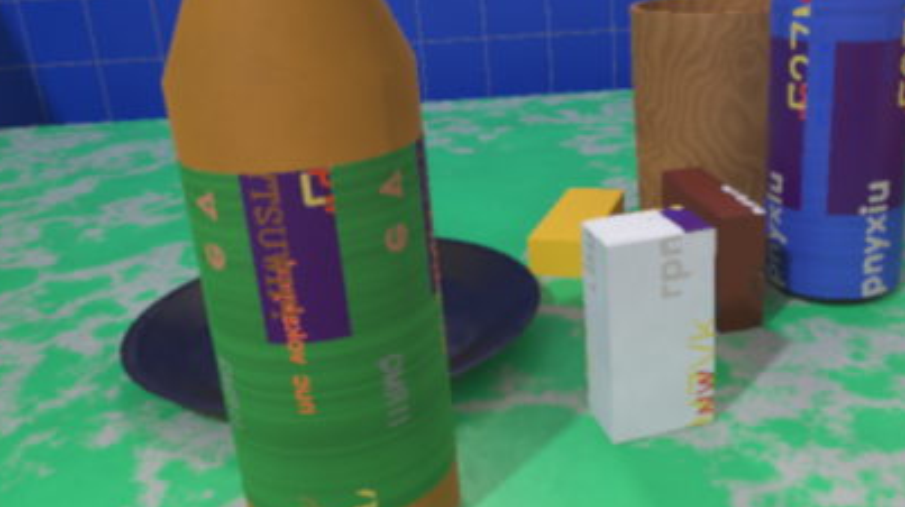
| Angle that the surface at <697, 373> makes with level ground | 90° |
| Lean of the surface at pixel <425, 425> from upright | 0° |
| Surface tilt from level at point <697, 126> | 89° |
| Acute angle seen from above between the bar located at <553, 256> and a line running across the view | 69° |
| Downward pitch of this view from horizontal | 21° |
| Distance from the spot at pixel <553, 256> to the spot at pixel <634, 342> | 134 millimeters |
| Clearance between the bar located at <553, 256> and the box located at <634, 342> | 100 millimeters |
